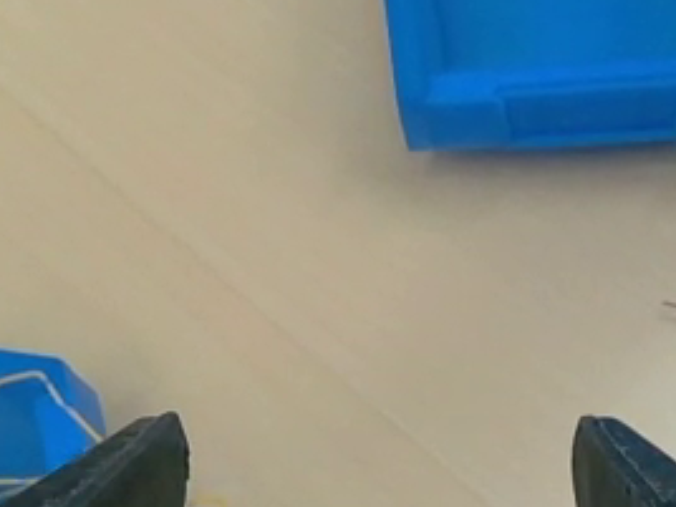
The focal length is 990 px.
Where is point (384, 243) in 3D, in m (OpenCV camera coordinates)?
(0.020, -0.004, 0.422)

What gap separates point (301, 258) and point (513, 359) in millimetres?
103

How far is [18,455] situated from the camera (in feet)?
1.197

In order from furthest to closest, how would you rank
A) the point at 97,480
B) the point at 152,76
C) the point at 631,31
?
1. the point at 152,76
2. the point at 631,31
3. the point at 97,480

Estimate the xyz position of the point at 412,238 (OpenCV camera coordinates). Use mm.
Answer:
(32, -6, 420)

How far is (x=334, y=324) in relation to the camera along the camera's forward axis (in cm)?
40.6

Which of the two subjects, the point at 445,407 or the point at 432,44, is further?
the point at 432,44

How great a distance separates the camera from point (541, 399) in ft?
1.217

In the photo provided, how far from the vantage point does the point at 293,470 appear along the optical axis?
377 millimetres

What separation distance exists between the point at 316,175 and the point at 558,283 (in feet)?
0.397

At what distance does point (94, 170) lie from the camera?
18.74 inches

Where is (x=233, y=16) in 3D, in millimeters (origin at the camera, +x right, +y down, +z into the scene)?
(-51, -118, 509)

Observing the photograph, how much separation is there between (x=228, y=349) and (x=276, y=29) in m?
0.174

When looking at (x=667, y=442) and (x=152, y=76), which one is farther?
(x=152, y=76)

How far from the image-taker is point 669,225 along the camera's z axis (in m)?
0.397

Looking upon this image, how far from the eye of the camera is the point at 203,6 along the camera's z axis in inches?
20.37

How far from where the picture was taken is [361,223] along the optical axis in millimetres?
429

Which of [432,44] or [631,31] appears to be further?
[631,31]

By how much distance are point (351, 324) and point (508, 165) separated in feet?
0.324

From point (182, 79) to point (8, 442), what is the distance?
8.18 inches

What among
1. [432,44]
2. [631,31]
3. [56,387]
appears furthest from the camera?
[631,31]

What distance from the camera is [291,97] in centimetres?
47.4

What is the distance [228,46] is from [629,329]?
0.244 m
